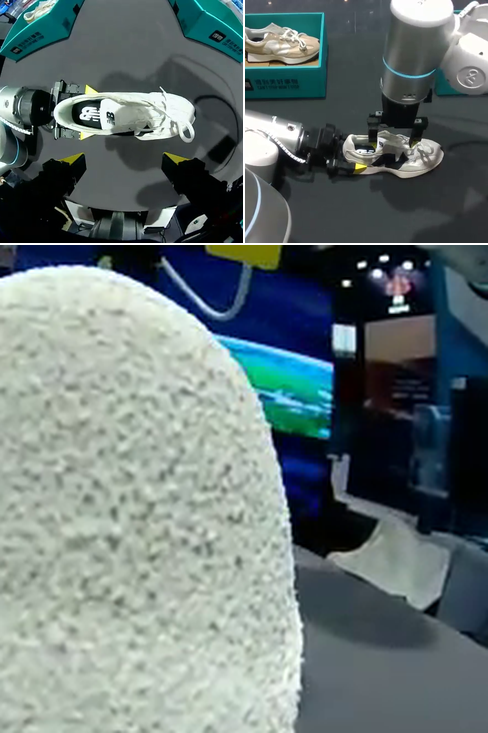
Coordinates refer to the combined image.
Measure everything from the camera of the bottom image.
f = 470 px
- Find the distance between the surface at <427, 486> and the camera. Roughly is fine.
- Close to 2.4 meters.
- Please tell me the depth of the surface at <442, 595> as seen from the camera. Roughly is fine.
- Approximately 1.2 meters.
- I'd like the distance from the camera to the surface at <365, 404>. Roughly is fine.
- That's 5.0 meters.
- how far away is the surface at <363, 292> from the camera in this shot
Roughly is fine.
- The camera is 5.1 meters from the surface at <363, 292>.
